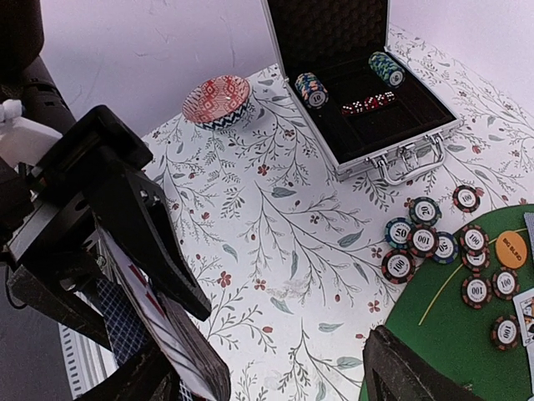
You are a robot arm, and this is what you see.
> Is the fingertip distance to the orange button located at (x=511, y=246) shorter than 79 cm?
Options: No | Yes
Yes
